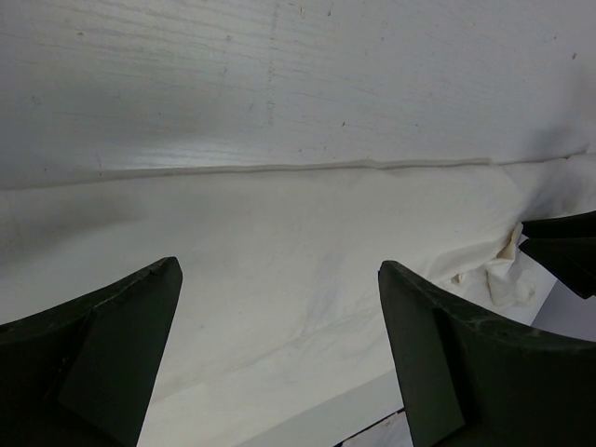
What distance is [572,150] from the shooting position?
46.0cm

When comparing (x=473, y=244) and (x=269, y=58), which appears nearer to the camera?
(x=269, y=58)

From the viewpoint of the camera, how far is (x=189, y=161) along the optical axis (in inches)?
7.18

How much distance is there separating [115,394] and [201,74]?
0.135 meters

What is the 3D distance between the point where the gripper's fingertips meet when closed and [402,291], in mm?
52

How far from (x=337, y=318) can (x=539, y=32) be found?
0.296 m

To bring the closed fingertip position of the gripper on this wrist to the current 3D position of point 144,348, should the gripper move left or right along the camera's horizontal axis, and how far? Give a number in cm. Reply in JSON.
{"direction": "left", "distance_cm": 4.2}

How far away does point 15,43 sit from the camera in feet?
0.419

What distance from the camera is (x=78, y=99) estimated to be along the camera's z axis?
0.476 feet

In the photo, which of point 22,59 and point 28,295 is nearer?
point 22,59

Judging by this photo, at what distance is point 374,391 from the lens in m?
0.436

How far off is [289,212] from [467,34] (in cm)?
18.1

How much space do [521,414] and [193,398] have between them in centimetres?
24.2

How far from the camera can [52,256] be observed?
0.165 metres

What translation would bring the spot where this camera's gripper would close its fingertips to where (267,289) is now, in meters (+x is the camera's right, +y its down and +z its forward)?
(-0.011, 0.026, 0.102)

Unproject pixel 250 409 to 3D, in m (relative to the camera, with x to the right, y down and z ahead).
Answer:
(-0.033, 0.152, 0.304)

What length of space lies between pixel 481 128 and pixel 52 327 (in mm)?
342

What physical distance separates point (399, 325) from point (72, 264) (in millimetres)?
149

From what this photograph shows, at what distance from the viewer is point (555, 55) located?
334mm

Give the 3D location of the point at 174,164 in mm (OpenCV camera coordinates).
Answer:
(-57, -31, 179)

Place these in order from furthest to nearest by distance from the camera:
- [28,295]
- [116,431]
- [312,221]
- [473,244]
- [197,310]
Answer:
[473,244] > [312,221] > [197,310] > [28,295] > [116,431]

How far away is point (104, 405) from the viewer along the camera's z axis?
0.093m

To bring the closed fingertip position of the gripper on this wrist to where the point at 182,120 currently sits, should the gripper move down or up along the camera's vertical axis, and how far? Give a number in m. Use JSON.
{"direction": "up", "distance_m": 0.067}

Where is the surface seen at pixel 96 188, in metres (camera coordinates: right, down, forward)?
(-0.087, -0.017, 0.163)

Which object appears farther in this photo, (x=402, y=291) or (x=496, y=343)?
(x=402, y=291)

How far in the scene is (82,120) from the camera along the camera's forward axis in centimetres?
14.9

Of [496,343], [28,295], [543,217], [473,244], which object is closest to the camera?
[496,343]
